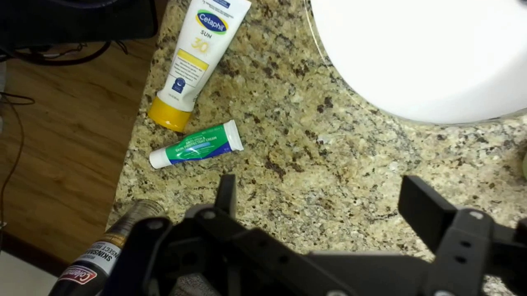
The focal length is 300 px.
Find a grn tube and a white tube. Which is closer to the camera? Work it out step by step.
Grn tube: at (215, 141), depth ≈ 36.2 cm
White tube: at (215, 15), depth ≈ 31.3 cm
Comparison: 31.3 < 36.2
Answer: white tube
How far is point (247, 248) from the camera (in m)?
0.089
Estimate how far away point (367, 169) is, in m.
0.352
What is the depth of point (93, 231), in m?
1.588
